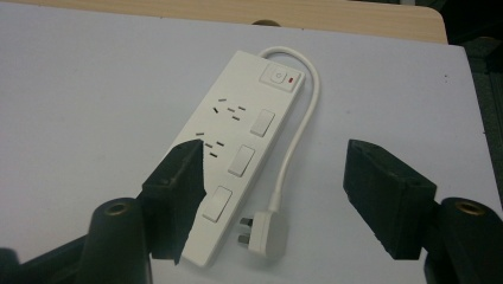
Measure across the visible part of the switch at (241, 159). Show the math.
True span ≈ 2.9 cm
Endpoints: (233, 174), (248, 147)
Span in the image = √((248 − 233)² + (174 − 147)²) = 31 px
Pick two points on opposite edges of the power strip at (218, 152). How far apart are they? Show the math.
True span ≈ 8.5 cm
Endpoints: (180, 133), (257, 172)
Span in the image = √((257 − 180)² + (172 − 133)²) = 86 px
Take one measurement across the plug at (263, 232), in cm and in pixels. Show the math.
True span ≈ 3.2 cm
Endpoints: (261, 255), (265, 211)
Span in the image = √((265 − 261)² + (255 − 211)²) = 44 px
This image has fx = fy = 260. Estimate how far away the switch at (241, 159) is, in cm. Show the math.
Depth = focal length × true span / span in the image = 260 × 2.9 / 31 = 24.3 cm
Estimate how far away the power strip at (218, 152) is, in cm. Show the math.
Depth = focal length × true span / span in the image = 260 × 8.5 / 86 = 25.7 cm
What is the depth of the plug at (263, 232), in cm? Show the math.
Depth = focal length × true span / span in the image = 260 × 3.2 / 44 = 18.9 cm
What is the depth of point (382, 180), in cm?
7.7
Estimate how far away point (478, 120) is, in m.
0.267
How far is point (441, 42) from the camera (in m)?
0.340
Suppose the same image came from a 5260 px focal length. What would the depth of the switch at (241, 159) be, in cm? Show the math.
Depth = focal length × true span / span in the image = 5260 × 2.9 / 31 = 492.1 cm
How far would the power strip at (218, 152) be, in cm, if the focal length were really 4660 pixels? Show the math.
Depth = focal length × true span / span in the image = 4660 × 8.5 / 86 = 460.6 cm
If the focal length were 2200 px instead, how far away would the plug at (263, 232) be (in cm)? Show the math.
Depth = focal length × true span / span in the image = 2200 × 3.2 / 44 = 160.0 cm
